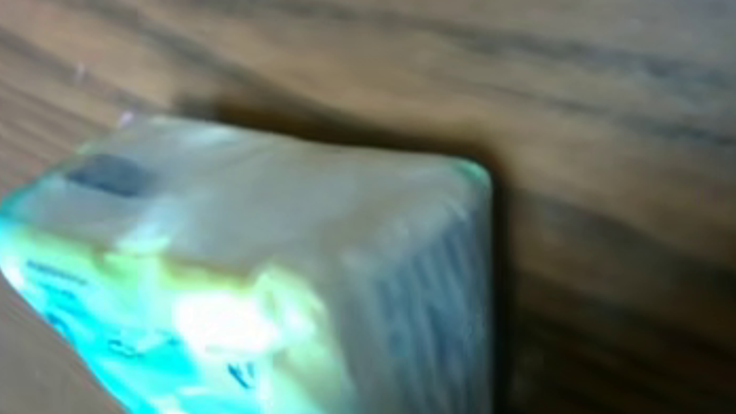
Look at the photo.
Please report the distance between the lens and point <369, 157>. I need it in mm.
Roughly 75 mm from the viewpoint.

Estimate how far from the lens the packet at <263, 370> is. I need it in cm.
6.3 cm or so.

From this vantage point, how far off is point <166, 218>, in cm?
I'd estimate 7.2 cm.

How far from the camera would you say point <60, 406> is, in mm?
I'd say 194 mm.

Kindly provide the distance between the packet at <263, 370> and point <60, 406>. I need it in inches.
Somewhere around 6.2 in.

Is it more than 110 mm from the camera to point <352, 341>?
Nope

